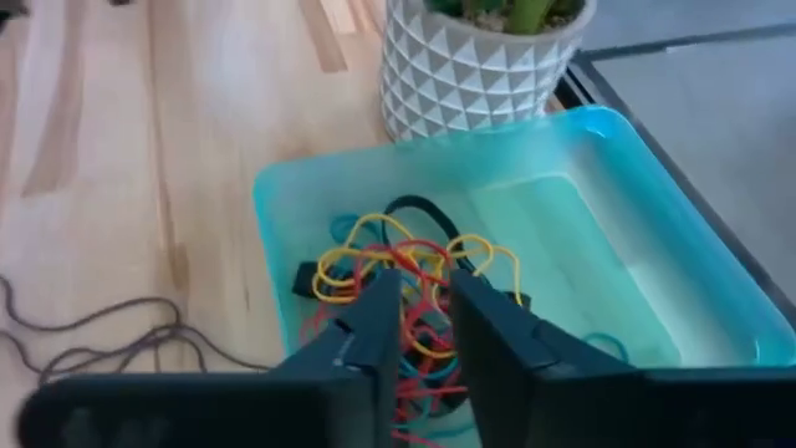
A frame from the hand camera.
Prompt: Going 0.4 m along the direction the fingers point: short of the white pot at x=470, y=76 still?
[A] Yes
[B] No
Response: B

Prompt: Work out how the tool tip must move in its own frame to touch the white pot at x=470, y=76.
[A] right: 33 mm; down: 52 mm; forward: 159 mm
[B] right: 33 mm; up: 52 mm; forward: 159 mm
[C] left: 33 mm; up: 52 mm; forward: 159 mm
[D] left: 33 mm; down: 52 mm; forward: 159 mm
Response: B

